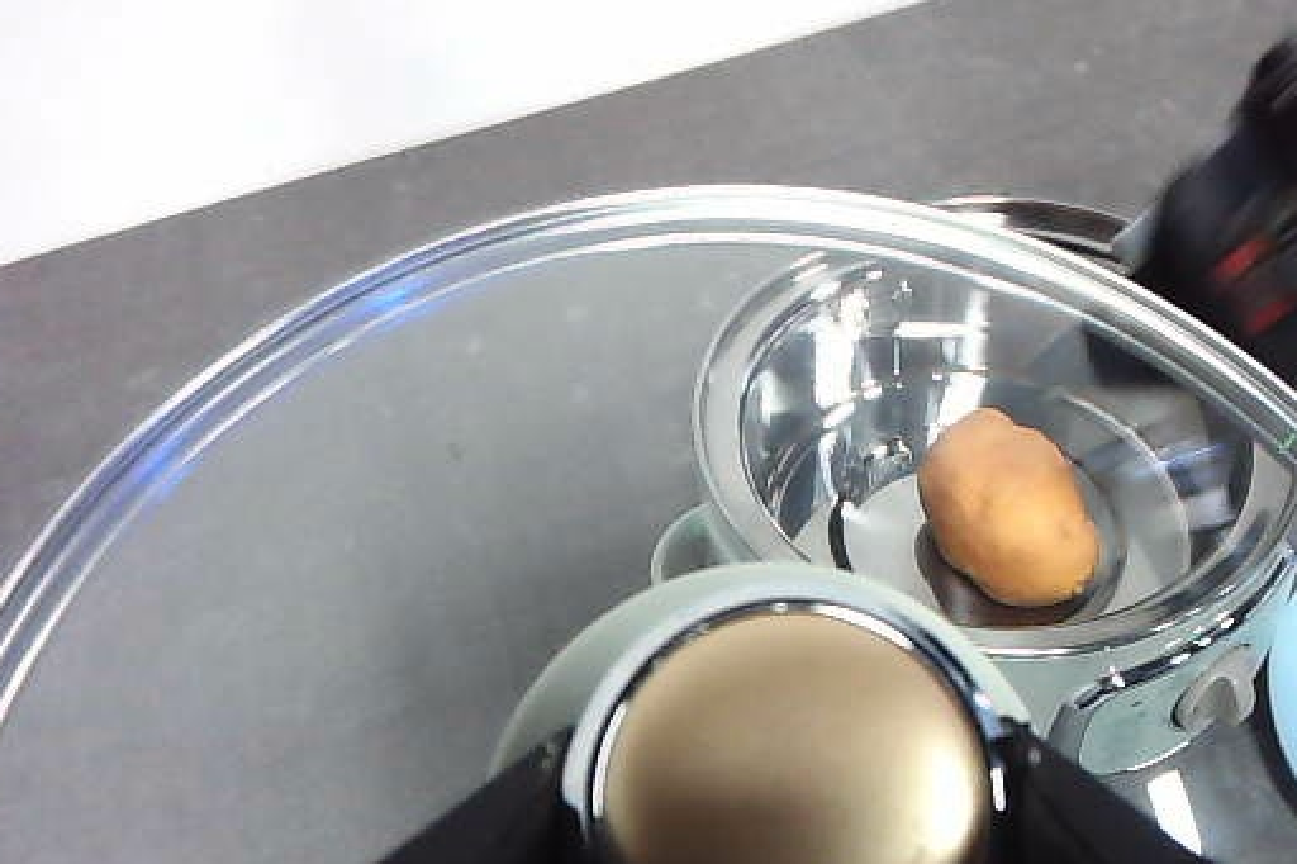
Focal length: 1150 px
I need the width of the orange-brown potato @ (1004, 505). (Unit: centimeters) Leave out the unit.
6.1
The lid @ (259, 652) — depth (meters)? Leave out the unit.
0.572
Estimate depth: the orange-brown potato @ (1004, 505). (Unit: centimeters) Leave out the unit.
46.3
